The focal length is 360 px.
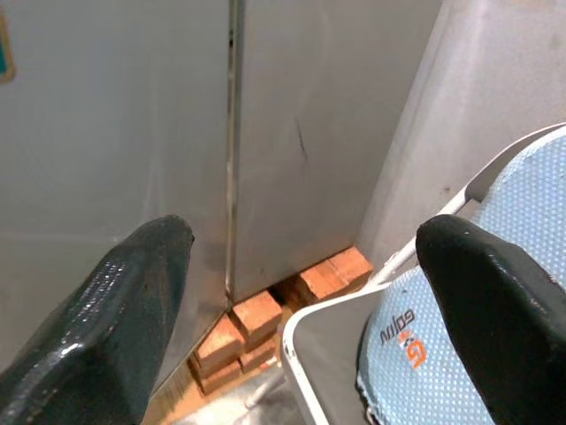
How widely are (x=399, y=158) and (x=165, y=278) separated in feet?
2.652

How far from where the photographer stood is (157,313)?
7.7 centimetres

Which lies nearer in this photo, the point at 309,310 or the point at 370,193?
the point at 309,310

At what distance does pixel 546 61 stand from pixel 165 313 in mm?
689

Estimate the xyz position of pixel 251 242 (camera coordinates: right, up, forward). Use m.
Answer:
(-0.061, -0.065, 0.695)

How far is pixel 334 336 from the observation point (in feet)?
1.781

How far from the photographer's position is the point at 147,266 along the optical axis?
0.071 m

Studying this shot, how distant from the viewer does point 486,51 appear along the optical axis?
2.027ft

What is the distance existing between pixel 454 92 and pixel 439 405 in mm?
552

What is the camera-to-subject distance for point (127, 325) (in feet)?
0.211

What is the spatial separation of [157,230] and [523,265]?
7.9 cm

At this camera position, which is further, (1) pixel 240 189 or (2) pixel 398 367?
(1) pixel 240 189

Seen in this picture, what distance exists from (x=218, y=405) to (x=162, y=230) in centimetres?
89.9

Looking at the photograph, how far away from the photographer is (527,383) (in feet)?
0.211

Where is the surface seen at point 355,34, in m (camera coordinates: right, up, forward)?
(0.107, 0.256, 0.523)

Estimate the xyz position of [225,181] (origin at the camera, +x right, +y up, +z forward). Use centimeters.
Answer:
(-8.8, 4.1, 55.3)

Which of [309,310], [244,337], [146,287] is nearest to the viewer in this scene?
[146,287]

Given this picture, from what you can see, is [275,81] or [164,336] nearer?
[164,336]

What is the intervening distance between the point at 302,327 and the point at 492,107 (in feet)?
1.664

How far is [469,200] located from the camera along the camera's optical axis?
571 millimetres

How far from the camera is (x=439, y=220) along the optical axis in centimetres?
9.5

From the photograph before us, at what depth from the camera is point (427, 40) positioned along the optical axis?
25.20 inches

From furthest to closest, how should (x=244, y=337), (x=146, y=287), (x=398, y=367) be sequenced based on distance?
(x=244, y=337) → (x=398, y=367) → (x=146, y=287)
